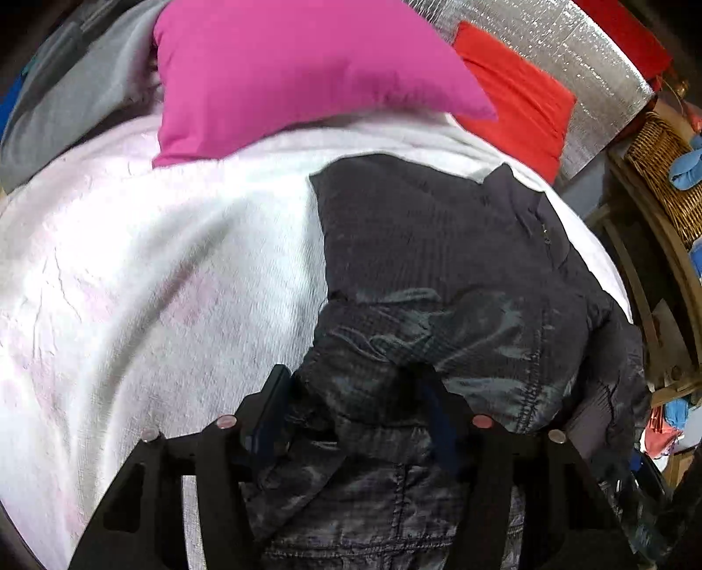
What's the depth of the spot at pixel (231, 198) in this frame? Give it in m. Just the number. 0.172
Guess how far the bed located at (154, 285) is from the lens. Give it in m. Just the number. 0.131
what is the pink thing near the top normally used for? it's a pillow, used for resting your head on or leaning against.
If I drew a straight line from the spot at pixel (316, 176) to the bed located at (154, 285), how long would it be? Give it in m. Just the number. 0.146
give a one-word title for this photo laundry
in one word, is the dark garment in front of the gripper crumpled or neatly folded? crumpled
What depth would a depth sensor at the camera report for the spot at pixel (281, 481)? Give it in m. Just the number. 0.098
